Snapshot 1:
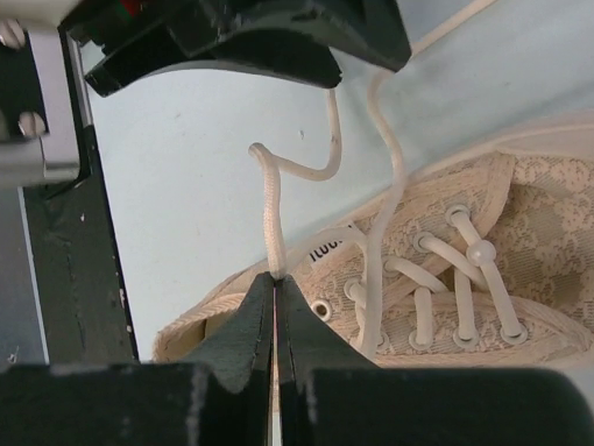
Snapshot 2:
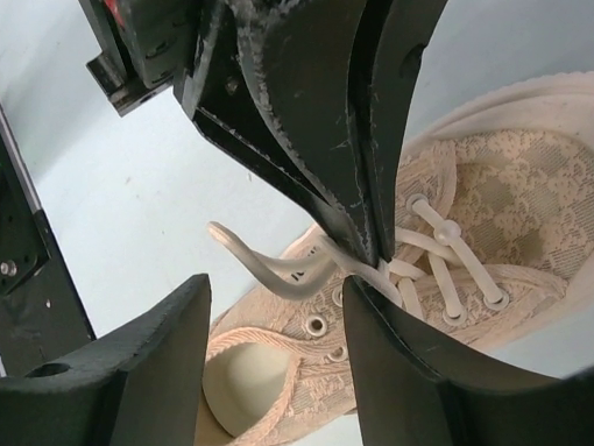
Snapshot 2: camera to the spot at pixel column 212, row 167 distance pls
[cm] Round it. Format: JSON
{"answer_cm": 29}
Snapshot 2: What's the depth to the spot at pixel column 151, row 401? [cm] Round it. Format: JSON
{"answer_cm": 8}
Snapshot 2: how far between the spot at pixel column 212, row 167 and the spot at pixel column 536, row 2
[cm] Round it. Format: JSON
{"answer_cm": 19}
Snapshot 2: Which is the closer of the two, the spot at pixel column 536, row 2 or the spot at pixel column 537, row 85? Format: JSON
{"answer": "spot at pixel column 537, row 85"}
